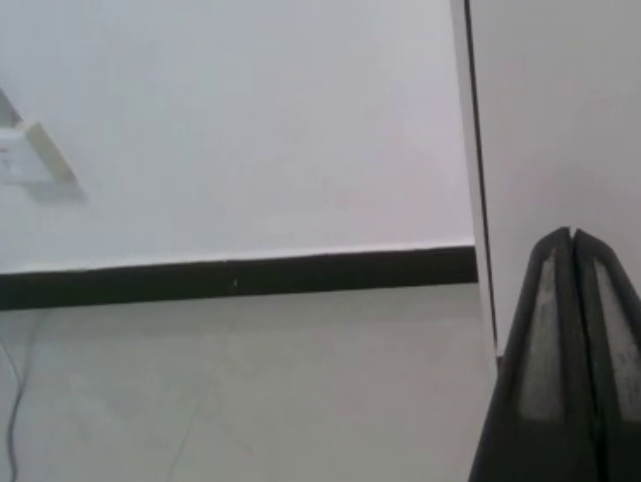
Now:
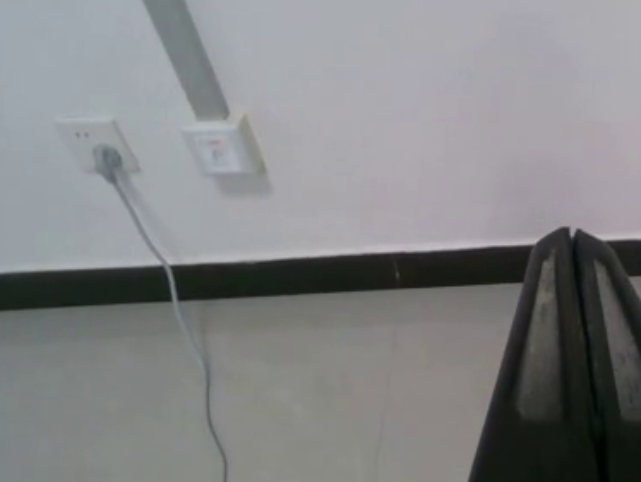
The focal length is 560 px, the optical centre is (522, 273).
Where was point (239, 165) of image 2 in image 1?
[37, 174]
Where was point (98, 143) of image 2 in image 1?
out of view
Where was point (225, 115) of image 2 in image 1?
[13, 123]
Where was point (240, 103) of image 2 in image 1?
[30, 111]
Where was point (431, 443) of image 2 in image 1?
[228, 455]
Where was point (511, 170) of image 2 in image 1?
[325, 178]
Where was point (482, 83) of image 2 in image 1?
[274, 90]
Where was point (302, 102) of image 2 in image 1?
[93, 110]
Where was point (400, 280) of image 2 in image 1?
[235, 289]
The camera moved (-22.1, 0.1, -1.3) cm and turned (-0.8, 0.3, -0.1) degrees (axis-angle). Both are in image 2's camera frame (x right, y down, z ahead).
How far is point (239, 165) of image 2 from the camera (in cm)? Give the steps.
Same point in image 1: (37, 174)
Lens distortion: small
Corrected for the turn = (37, 174) rotated by (0.8, -0.3, 0.1) degrees = (31, 165)
Shift in x = 31 - 239 = -208 px
Pixels from centre = 31 - 522 = -491 px
Depth = (focal length * move right - pixels from centre * move ahead) / shift = (560 * (-22.1) - (-491) * (-1.3)) / (-208) = (-12376 - 638.3) / (-208) = -13014.3 / (-208) = 62.6 cm
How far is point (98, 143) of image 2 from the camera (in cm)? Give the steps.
Same point in image 1: out of view, so can't triangulate
Estimated depth: about 60.3 cm
